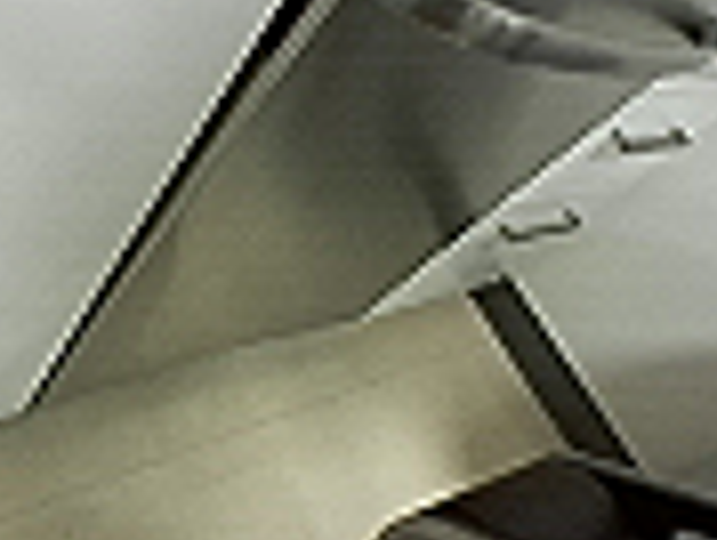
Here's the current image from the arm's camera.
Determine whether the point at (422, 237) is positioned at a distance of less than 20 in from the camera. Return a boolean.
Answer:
false
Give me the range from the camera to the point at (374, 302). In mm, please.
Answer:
1274 mm
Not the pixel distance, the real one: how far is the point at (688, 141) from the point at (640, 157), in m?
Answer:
0.073 m
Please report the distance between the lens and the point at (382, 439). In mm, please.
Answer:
1314 mm
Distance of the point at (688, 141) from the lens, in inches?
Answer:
49.3 in
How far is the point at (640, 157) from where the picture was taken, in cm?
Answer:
128.3 cm
